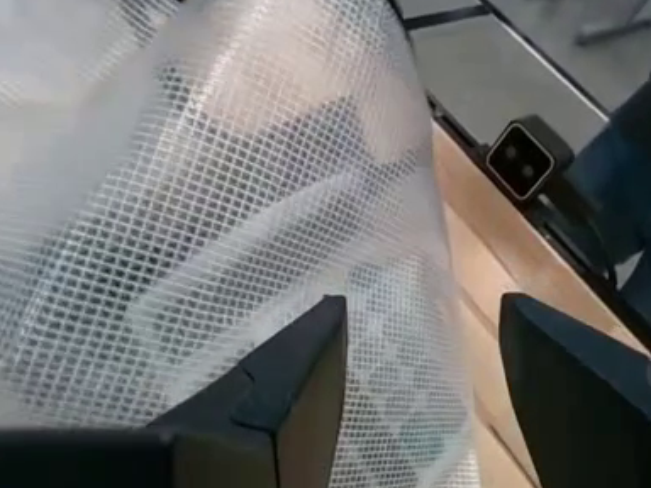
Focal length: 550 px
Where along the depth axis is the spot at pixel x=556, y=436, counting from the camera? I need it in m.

0.079 metres.

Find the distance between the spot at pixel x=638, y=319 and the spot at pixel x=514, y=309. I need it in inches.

~13.1 inches

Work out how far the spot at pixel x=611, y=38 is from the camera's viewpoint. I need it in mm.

About 2606 millimetres from the camera.

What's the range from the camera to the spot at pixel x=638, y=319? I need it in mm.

Depth: 365 millimetres.

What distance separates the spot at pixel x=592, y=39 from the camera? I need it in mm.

Around 2529 millimetres.

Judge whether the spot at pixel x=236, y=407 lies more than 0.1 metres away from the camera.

Nope

